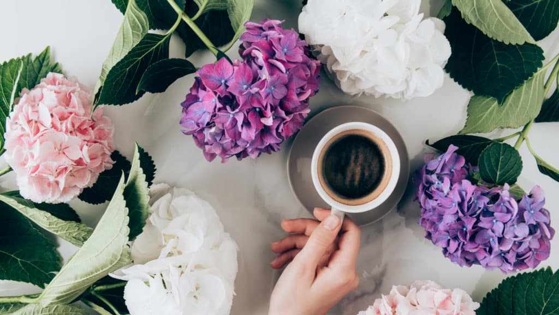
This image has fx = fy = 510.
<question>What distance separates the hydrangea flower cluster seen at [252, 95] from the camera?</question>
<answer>approx. 20.5 in</answer>
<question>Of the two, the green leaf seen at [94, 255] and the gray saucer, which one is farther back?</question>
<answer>the gray saucer</answer>
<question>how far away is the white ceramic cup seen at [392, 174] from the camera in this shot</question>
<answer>approx. 23.7 in</answer>
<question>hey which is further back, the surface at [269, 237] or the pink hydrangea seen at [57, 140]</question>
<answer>the surface at [269, 237]</answer>
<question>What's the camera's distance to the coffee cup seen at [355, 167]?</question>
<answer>approx. 25.2 in</answer>
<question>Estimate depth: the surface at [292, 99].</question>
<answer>approx. 21.2 in</answer>
